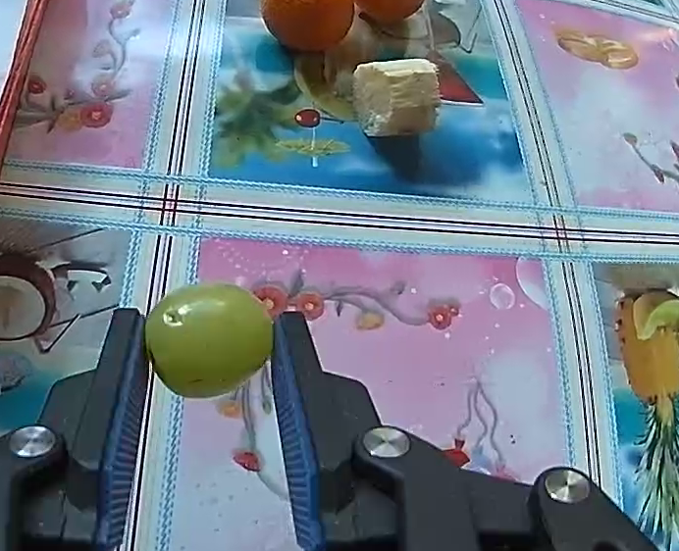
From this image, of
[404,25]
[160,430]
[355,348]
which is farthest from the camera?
[404,25]

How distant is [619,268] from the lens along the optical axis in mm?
221

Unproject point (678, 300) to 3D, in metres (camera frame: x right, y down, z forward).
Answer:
(0.140, 0.016, 0.222)

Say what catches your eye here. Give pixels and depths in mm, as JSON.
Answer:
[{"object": "small green fruit", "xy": [207, 338], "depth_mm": 113}, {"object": "pale chunk", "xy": [395, 95], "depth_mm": 203}, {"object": "red-rimmed tray", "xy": [12, 79], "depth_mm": 164}]

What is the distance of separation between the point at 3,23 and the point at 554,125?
0.785 feet

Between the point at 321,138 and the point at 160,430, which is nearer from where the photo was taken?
the point at 160,430

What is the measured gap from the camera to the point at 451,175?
0.22 meters

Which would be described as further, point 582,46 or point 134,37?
point 582,46

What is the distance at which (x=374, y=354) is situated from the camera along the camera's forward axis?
0.19 m

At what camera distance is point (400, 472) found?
8.1cm

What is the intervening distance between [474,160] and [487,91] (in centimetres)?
3.9

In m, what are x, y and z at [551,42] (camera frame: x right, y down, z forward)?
(0.109, -0.108, 0.270)

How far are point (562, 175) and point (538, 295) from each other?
5.7 centimetres

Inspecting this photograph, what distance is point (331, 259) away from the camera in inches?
7.73

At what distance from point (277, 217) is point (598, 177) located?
13.8 centimetres

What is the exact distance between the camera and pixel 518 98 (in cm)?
24.7

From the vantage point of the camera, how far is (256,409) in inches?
6.74

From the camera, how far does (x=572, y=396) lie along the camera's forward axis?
0.19m
